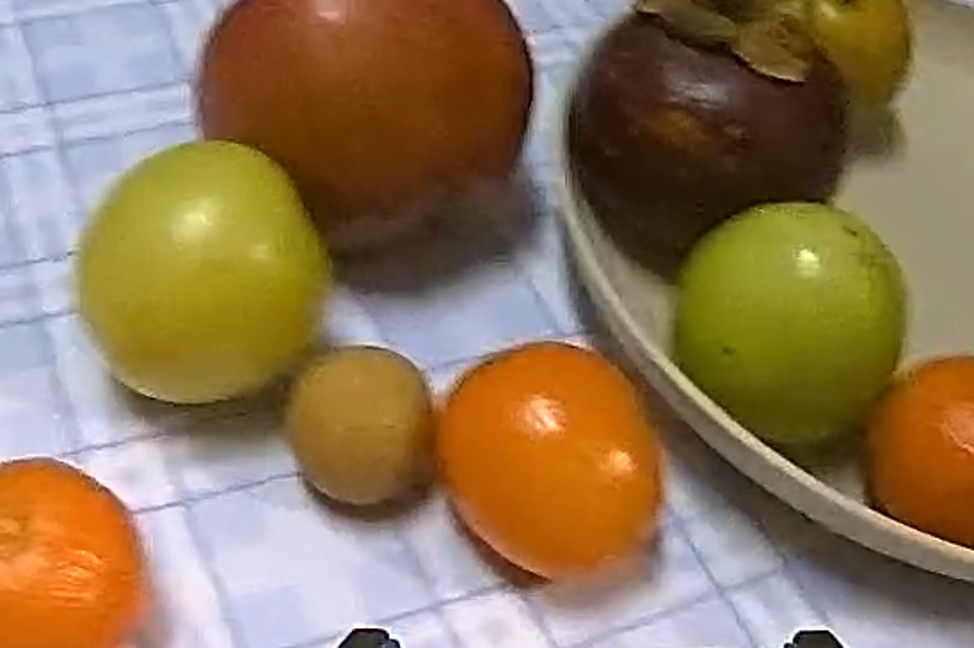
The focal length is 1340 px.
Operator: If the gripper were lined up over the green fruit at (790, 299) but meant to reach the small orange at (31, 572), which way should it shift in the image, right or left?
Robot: left
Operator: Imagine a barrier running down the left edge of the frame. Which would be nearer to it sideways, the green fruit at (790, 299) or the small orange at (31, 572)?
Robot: the small orange
